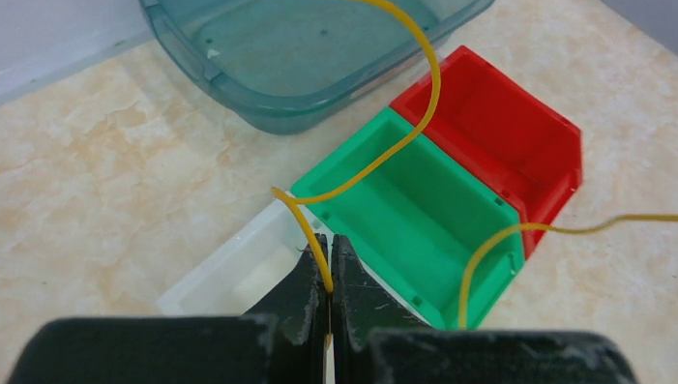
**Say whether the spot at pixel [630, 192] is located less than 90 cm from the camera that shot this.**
Yes

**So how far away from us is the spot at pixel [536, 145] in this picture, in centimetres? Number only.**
42.6

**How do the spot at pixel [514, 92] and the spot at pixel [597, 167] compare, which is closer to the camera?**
spot at pixel [514, 92]

